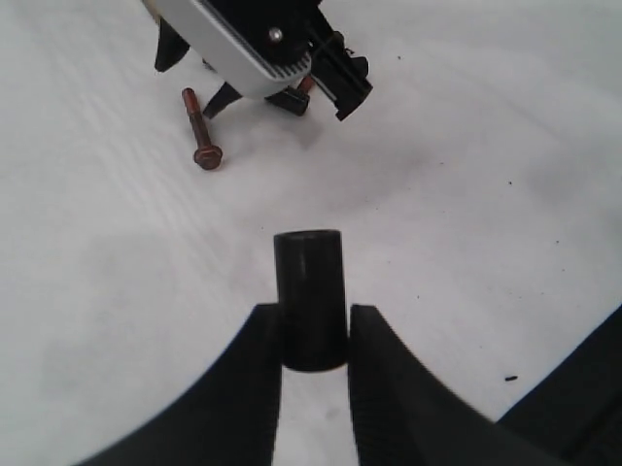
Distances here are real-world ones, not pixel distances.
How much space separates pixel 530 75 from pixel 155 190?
365mm

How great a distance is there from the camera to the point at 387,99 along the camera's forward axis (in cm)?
43.5

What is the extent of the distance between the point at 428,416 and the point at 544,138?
1.410 feet

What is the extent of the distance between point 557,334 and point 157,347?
280mm

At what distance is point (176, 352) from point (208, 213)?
0.333ft

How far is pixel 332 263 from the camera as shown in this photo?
117 mm

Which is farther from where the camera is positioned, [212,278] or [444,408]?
[212,278]

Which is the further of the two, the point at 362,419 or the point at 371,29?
the point at 371,29

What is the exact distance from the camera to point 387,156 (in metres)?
0.41

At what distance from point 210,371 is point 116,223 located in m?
0.28

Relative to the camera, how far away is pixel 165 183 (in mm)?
360

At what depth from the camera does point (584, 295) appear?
0.37 m

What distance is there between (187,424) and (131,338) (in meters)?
0.26

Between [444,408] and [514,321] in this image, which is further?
[514,321]

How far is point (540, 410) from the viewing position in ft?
1.05

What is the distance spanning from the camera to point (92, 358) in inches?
11.67

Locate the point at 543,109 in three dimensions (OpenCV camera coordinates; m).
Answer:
(0.218, -0.097, 0.455)

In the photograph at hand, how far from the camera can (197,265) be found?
0.33m

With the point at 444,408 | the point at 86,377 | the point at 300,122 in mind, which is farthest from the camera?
the point at 300,122

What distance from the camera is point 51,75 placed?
0.39 meters

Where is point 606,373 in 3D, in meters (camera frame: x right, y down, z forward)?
(0.205, 0.112, 0.337)

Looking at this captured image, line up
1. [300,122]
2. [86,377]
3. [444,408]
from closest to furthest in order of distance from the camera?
1. [444,408]
2. [86,377]
3. [300,122]

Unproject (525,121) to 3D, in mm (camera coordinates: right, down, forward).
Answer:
(197, -84, 446)
